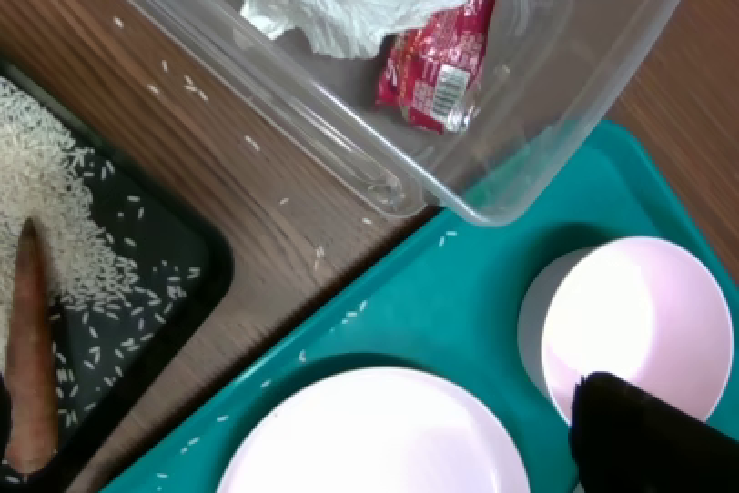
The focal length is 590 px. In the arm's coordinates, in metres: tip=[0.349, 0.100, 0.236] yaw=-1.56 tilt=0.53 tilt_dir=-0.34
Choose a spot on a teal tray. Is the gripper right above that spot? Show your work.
Teal tray: at (423, 315)
Spot straight below the gripper: (205, 262)
Error right in the picture ~ 0.130 m
Error up in the picture ~ -0.032 m
Picture right, in the arm's axes = (cos(yaw), sin(yaw)) = (cos(-1.56), sin(-1.56)) = (0.011, -1.000)
Picture up, in the arm's axes = (-sin(yaw), cos(yaw)) = (1.000, 0.011)
Move = error right * picture right + error up * picture up = 0.130 * (0.011, -1.000) + (-0.032) * (1.000, 0.011) = (-0.031, -0.130) m
Target = tip + move = (0.349, 0.100) + (-0.031, -0.130) = (0.318, -0.030) m
Distance to move = sqrt((-0.031)**2 + (-0.130)**2) = 0.134 m
Lined up (within 0.02 m)? 0.134 >= 0.02, so no
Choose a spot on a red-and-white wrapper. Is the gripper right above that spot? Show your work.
Red-and-white wrapper: at (426, 84)
Spot straight below the gripper: (205, 262)
Error right in the picture ~ 0.121 m
Error up in the picture ~ 0.102 m
Picture right, in the arm's axes = (cos(yaw), sin(yaw)) = (cos(-1.56), sin(-1.56)) = (0.011, -1.000)
Picture up, in the arm's axes = (-sin(yaw), cos(yaw)) = (1.000, 0.011)
Move = error right * picture right + error up * picture up = 0.121 * (0.011, -1.000) + 0.102 * (1.000, 0.011) = (0.103, -0.120) m
Target = tip + move = (0.349, 0.100) + (0.103, -0.120) = (0.452, -0.020) m
Distance to move = sqrt(0.103**2 + (-0.120)**2) = 0.158 m
Lined up (within 0.02 m)? 0.158 >= 0.02, so no
